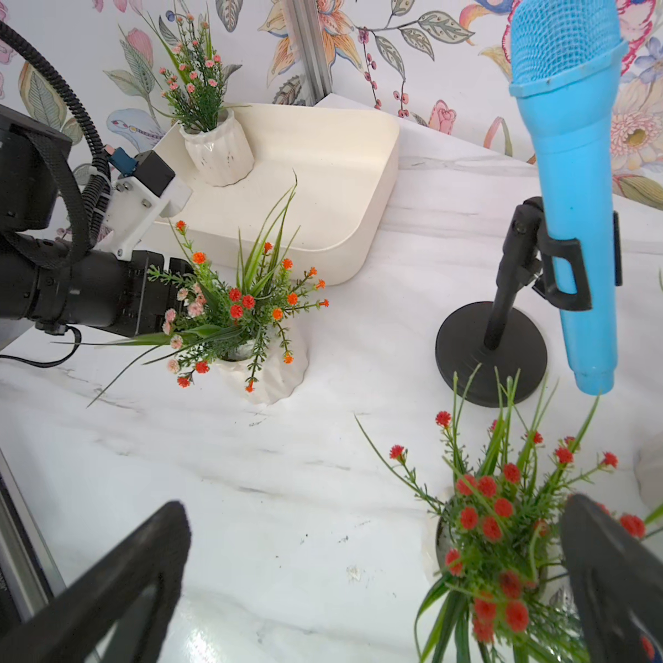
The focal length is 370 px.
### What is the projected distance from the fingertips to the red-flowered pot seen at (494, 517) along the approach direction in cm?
6.0 centimetres

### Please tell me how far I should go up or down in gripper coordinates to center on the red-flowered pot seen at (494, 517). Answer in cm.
Down by 7.6 centimetres

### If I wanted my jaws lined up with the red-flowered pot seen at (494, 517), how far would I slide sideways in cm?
Right by 6.1 centimetres

